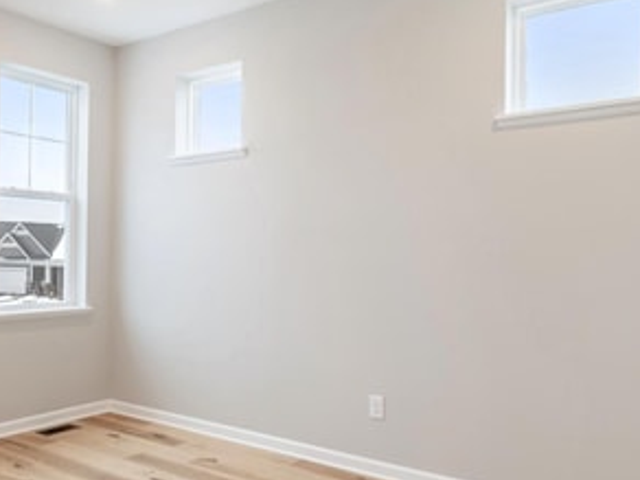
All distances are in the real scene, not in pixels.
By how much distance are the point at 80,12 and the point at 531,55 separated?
2.67 m

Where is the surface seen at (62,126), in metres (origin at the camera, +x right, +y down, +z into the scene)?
(-1.85, -0.82, 4.40)

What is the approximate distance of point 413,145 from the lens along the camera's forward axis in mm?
3460

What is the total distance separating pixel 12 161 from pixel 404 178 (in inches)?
99.3

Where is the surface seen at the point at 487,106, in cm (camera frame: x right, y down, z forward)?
(77, -64, 328)

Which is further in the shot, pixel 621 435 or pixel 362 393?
pixel 362 393

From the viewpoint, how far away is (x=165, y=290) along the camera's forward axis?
14.3 ft

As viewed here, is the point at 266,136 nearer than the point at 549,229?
No

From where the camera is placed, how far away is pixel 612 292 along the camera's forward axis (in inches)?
118

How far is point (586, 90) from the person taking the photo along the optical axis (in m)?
3.15

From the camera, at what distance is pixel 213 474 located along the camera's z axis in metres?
3.38

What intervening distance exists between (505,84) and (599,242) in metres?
0.85

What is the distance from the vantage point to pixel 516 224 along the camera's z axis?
3.19 metres

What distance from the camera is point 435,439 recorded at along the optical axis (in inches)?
132

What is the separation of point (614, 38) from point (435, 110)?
80 cm

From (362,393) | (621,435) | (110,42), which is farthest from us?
(110,42)

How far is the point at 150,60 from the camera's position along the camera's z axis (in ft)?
14.7

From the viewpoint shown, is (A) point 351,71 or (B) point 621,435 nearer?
(B) point 621,435

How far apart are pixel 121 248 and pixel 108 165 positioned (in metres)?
0.63

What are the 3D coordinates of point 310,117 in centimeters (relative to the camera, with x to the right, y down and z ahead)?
(-8, -71, 378)

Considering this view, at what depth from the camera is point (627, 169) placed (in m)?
2.96

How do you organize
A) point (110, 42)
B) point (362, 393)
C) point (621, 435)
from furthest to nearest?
point (110, 42), point (362, 393), point (621, 435)

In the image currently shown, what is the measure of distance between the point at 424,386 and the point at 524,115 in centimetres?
139
